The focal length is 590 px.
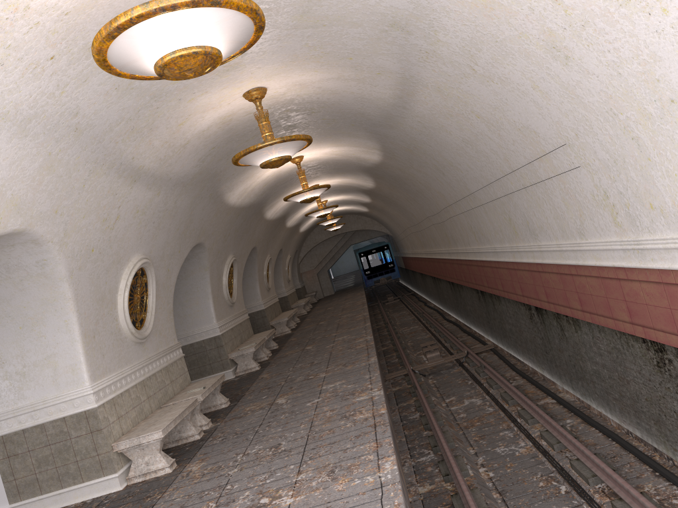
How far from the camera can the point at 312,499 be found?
4683mm

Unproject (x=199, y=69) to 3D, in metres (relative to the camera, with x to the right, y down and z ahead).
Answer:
(-0.81, -1.07, 3.41)

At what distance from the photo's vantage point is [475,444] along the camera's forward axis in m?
7.92

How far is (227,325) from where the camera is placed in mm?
13474

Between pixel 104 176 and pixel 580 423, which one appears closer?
pixel 104 176

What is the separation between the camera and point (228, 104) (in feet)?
23.5

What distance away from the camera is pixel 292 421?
7359 millimetres

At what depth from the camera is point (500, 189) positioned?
313 inches

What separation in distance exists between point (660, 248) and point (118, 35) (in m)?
4.02

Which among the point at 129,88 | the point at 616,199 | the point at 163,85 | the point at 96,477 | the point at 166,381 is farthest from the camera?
the point at 166,381

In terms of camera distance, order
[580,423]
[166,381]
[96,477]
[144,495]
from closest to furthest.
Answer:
[144,495]
[96,477]
[580,423]
[166,381]

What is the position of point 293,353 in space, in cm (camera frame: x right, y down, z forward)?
(-105, 231, 1361)

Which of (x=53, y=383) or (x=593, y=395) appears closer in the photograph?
(x=53, y=383)

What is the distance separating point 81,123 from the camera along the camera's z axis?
5211 mm

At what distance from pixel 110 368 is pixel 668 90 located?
6529mm

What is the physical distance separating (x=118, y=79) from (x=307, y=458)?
3.92 m

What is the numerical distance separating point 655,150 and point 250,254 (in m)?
14.7

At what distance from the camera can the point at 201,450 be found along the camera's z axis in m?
7.31

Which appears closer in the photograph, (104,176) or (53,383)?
(104,176)

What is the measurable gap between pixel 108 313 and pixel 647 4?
6.59 meters

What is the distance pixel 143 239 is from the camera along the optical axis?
8.22 metres

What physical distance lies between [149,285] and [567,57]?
6628 mm

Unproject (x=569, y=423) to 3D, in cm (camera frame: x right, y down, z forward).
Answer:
(289, 212, 735)
